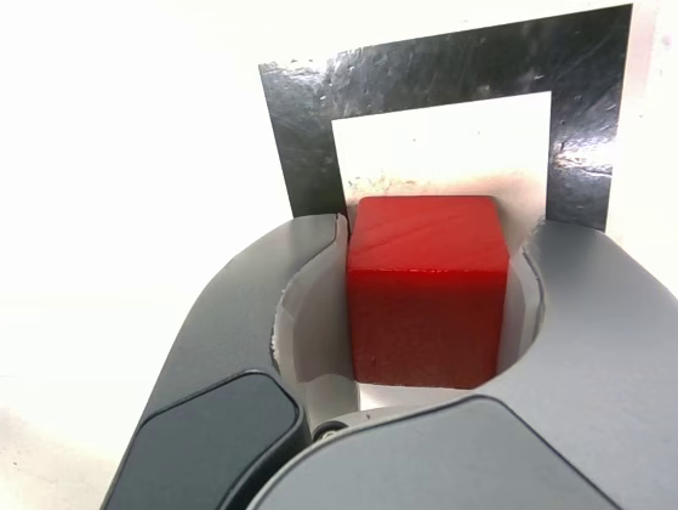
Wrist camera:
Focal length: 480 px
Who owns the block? Can't tell from the photo.
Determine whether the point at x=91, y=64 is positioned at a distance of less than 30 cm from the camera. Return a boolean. true
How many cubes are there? There is one cube.
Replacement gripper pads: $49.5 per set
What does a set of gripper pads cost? A set of gripper pads costs $49.5.
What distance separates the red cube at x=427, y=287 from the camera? about 11 cm
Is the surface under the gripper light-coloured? Yes, it's white.
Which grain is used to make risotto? Rice, often arborio.
